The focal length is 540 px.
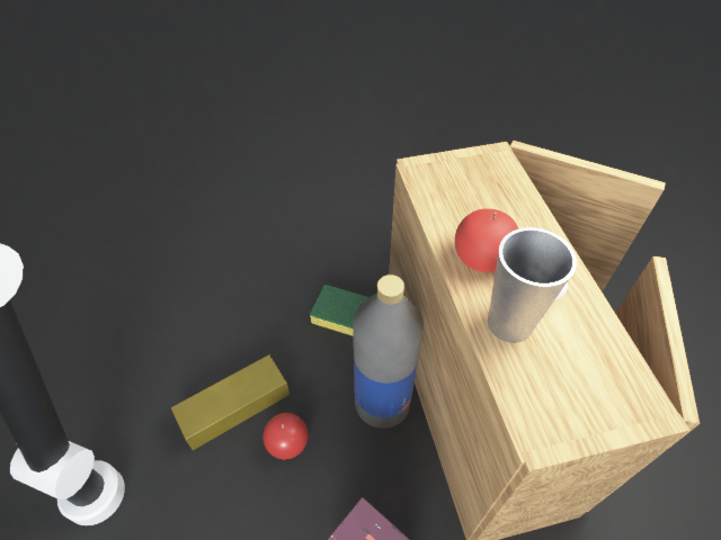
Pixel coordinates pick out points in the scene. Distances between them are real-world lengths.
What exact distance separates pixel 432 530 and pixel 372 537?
0.186 meters

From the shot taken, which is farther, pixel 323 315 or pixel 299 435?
pixel 323 315

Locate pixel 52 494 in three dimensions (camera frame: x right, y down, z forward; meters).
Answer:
(-0.361, 0.264, 0.632)

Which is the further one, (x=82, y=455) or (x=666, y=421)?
(x=82, y=455)

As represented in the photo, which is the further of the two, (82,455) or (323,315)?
(323,315)

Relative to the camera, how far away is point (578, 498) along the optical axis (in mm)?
635

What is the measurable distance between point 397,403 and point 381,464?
0.342ft

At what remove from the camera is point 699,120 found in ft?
4.248

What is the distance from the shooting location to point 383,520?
23.52 inches

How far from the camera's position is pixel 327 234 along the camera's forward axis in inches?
42.22

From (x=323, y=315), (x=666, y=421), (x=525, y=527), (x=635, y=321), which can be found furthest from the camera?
(x=323, y=315)

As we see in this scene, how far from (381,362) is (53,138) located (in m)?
1.040

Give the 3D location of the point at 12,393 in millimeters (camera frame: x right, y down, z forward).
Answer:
(-351, 125, 544)

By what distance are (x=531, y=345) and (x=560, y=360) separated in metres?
0.031

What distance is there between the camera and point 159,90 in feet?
4.516

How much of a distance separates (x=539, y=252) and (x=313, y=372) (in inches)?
19.00

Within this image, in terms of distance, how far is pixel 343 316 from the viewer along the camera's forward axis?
917 mm

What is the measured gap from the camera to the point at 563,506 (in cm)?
65.3

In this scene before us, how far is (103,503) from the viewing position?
0.728 meters

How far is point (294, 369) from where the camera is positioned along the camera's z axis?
88.9 cm

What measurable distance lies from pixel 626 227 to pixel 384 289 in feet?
1.283

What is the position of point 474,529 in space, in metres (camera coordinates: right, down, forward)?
(0.144, 0.326, 0.677)

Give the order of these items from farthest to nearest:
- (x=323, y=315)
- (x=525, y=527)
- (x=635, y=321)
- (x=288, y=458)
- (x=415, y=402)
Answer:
(x=323, y=315), (x=415, y=402), (x=288, y=458), (x=525, y=527), (x=635, y=321)
